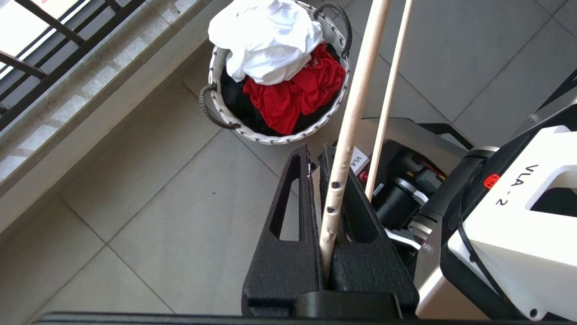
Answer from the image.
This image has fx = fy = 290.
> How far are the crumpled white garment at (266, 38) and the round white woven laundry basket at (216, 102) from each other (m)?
0.202
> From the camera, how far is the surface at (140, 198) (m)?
1.048
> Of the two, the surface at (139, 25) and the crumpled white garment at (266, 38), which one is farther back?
surface at (139, 25)
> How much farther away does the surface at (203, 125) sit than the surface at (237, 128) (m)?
0.320
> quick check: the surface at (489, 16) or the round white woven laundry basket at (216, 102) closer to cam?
round white woven laundry basket at (216, 102)
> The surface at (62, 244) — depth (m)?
1.023
